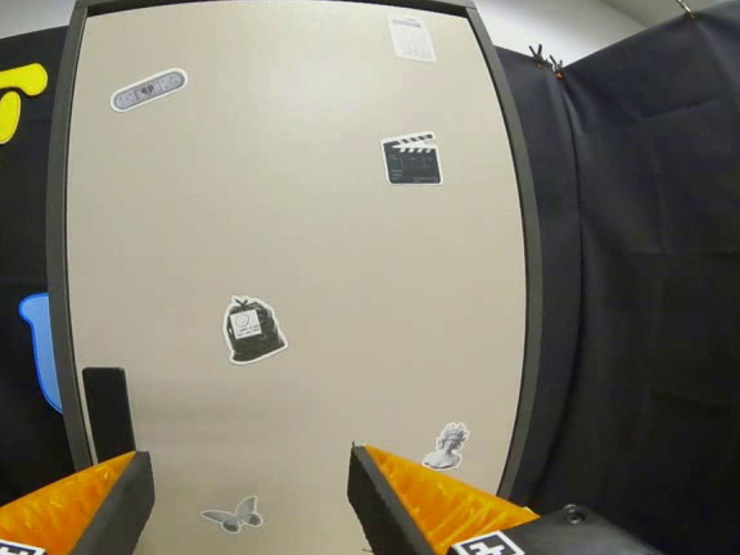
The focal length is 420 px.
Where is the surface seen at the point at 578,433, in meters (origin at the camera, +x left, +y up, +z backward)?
(-0.538, -0.412, -0.870)

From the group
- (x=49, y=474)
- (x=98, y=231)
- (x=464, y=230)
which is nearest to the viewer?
(x=98, y=231)

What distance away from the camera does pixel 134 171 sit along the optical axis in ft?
0.81

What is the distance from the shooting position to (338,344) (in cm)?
28.7

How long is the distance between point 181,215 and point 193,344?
0.10m

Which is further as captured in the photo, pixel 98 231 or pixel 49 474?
pixel 49 474

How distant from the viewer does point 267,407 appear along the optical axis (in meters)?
0.27

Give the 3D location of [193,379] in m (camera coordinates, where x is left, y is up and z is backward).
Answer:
(0.116, -0.080, -0.258)

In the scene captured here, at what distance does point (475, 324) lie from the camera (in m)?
0.32

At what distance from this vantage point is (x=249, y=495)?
0.27 meters

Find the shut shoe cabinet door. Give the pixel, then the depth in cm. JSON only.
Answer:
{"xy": [296, 317], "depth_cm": 27.9}

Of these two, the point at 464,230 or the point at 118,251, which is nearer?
the point at 118,251

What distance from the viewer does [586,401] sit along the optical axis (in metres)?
0.87

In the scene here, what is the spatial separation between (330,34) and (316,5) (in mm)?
38

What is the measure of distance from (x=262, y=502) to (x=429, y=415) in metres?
0.15

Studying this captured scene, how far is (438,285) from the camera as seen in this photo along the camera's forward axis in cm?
30.9

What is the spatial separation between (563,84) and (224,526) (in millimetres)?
1126

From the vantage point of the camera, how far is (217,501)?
262 millimetres
